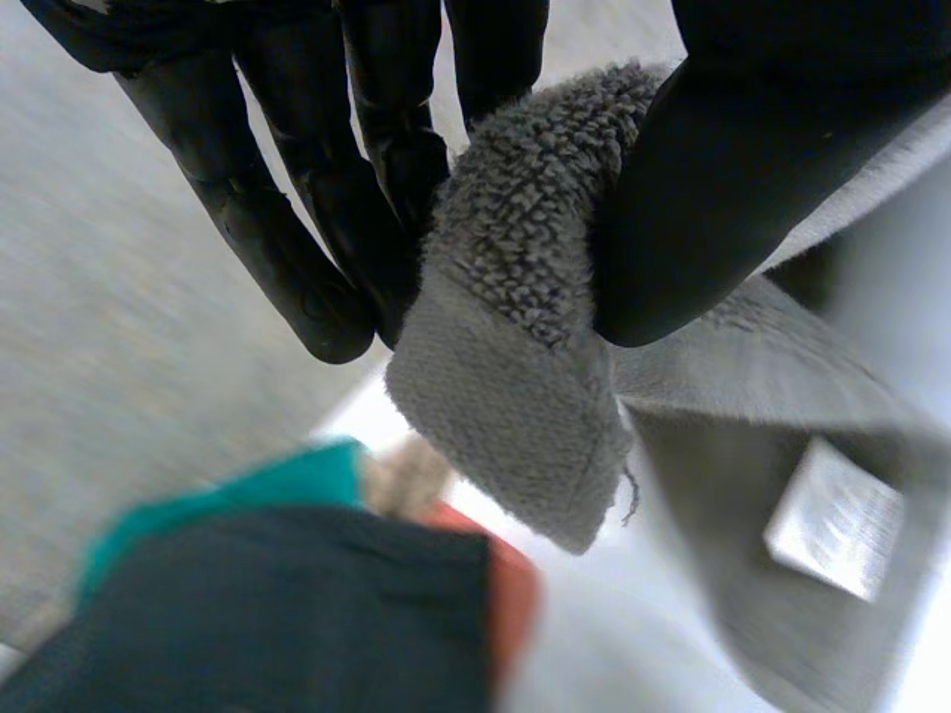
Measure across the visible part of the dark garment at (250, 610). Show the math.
True size ≈ 20.2 cm
Opposite edges: (80, 610), (486, 610)
Size in the image = 486 − 80 = 406 px
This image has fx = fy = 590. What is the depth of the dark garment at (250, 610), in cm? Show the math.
Distance from the camera = focal length × true size / size in the image = 590 × 20.2 / 406 = 29.4 cm
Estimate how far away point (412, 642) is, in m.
0.285
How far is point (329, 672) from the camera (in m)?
0.276
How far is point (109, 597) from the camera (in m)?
0.289
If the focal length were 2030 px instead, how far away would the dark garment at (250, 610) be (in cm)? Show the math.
Distance from the camera = focal length × true size / size in the image = 2030 × 20.2 / 406 = 101.0 cm
